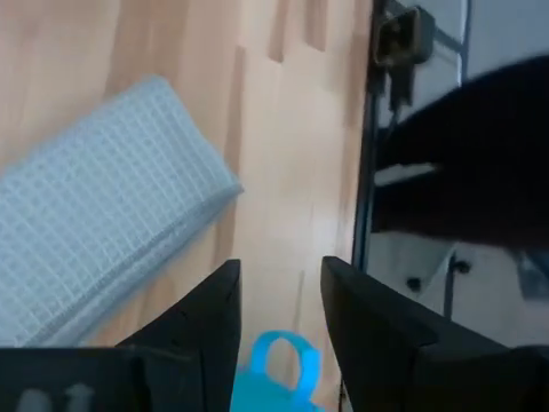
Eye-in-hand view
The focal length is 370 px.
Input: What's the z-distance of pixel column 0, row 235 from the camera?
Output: 18.8 centimetres
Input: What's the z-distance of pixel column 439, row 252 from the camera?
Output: 186.0 centimetres
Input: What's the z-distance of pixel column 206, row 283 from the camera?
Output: 8.6 centimetres
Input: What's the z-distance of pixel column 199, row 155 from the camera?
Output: 25.6 centimetres
